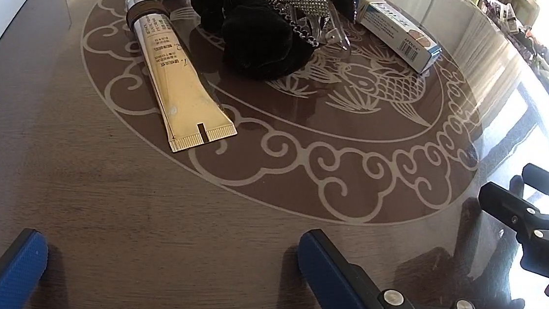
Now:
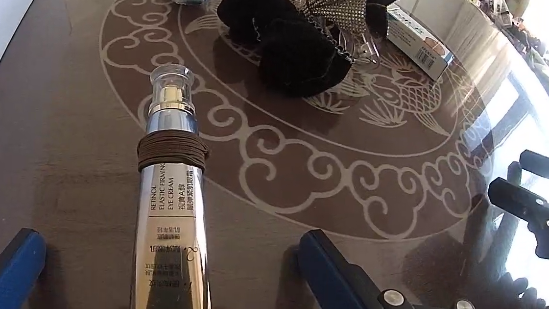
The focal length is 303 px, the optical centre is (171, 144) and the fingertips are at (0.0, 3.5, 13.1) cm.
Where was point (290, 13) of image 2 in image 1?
[254, 0]
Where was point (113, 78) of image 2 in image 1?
[88, 62]
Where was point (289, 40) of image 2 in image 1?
[246, 24]
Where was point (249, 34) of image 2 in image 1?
[217, 21]
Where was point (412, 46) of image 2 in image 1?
[395, 38]
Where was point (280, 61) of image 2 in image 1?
[238, 44]
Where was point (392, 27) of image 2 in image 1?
[375, 19]
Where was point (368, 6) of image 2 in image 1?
out of view
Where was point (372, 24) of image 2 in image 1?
[343, 11]
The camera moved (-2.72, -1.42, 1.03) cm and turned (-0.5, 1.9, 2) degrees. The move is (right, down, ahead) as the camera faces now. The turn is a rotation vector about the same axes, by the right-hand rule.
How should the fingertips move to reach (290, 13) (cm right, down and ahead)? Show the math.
Match in image 1: (254, 0)
Lens distortion: too large to triangulate
Estimated depth ≈ 15.4 cm
Right of the camera ≈ 6.9 cm
Down from the camera ≈ -7.6 cm
Offset = (right, down, depth) − fingertips = (6.9, -7.6, 15.4) − (0.0, 3.5, 13.1) = (6.9, -11.1, 2.3) cm
If I closed now, would that point be between the fingertips? no
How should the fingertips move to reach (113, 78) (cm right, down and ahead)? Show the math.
Match in image 1: (88, 62)
Lens distortion: too large to triangulate
Estimated depth ≈ 17.4 cm
Right of the camera = (x − centre x) × depth / focal length = (113 − 171) × 17.4 / 303 = -3.3 cm
Down from the camera = (y − centre y) × depth / focal length = (78 − 144) × 17.4 / 303 = -3.8 cm
Offset = (right, down, depth) − fingertips = (-3.3, -3.8, 17.4) − (0.0, 3.5, 13.1) = (-3.3, -7.3, 4.3) cm
If I closed now, would that point be between the fingertips? no
